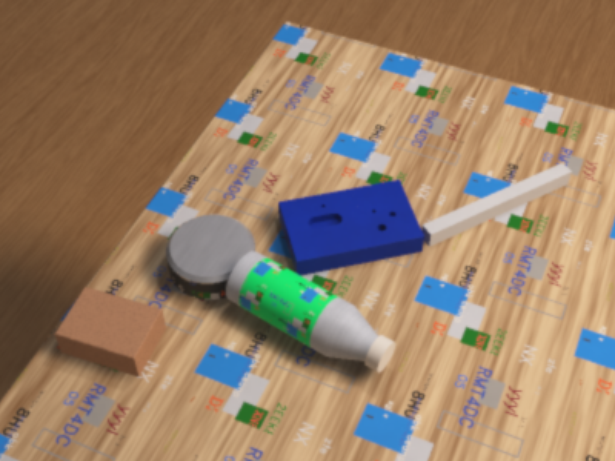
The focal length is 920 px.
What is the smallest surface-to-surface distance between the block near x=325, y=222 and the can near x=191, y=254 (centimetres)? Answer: 3
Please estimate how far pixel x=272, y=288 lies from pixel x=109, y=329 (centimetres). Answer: 15
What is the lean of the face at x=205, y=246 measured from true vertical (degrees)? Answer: 90
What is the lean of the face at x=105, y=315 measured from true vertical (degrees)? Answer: 90
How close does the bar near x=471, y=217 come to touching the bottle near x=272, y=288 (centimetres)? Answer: 12
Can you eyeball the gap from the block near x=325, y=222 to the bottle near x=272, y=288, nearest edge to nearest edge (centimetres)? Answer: 2
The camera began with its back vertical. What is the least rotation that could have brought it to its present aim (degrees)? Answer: 49
